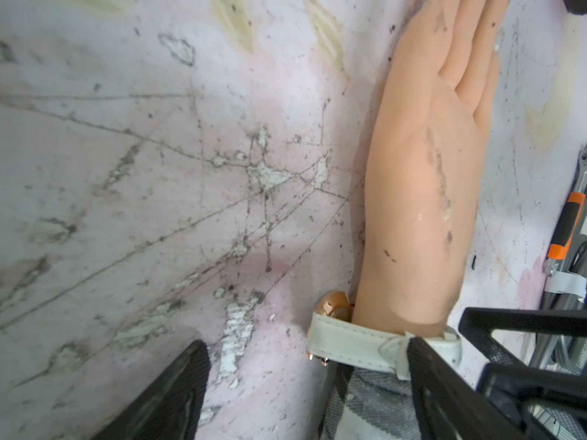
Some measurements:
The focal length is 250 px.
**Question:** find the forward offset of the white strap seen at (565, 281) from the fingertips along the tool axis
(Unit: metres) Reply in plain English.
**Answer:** I'd say 0.185 m.

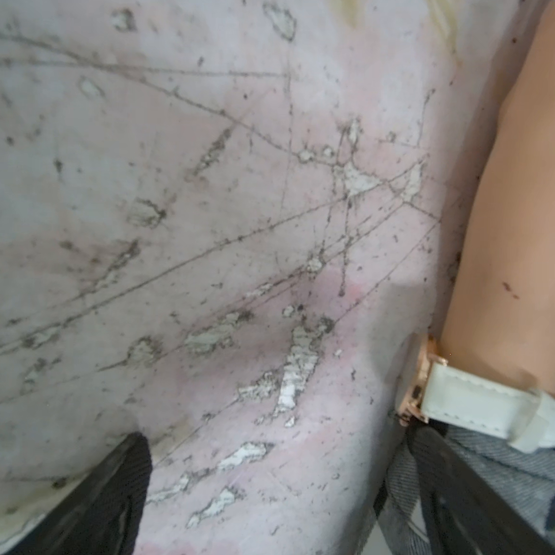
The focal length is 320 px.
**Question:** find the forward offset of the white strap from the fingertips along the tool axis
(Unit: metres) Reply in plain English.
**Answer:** I'd say 0.014 m.

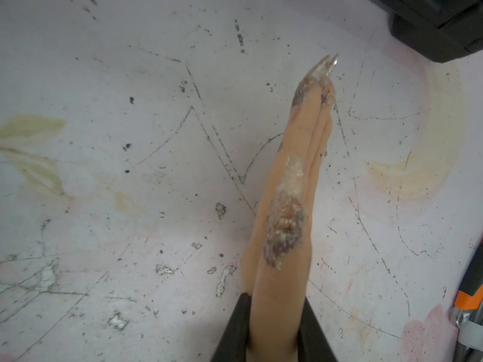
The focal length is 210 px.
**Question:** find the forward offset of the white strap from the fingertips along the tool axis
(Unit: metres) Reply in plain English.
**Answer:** I'd say 0.084 m.

